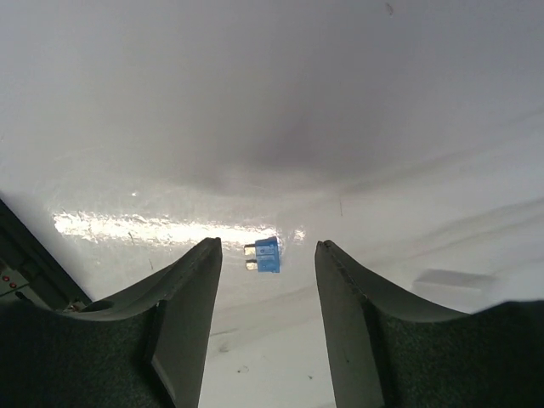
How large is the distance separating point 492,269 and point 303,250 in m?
0.119

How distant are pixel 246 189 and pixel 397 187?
7.8cm

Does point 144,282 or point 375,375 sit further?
point 144,282

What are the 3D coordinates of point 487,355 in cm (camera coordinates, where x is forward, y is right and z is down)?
(3.9, 2.5, 1.8)

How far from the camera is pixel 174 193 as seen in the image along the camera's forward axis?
6.66 inches

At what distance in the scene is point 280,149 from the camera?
0.162 meters

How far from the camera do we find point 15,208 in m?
0.168

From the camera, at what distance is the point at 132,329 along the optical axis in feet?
0.186

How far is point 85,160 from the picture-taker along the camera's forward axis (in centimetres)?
15.9

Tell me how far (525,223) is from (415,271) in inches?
2.64

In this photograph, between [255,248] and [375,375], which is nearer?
[375,375]

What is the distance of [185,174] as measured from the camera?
165 millimetres

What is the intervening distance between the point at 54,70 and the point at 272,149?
0.100 meters

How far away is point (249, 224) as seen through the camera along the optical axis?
18.0 cm

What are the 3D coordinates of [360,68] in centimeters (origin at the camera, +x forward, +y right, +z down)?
(14.7, 3.8, -6.1)

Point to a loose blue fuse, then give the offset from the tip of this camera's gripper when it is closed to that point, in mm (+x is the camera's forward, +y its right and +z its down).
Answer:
(266,255), offset (40, 1, 10)

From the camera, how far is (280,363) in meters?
0.230
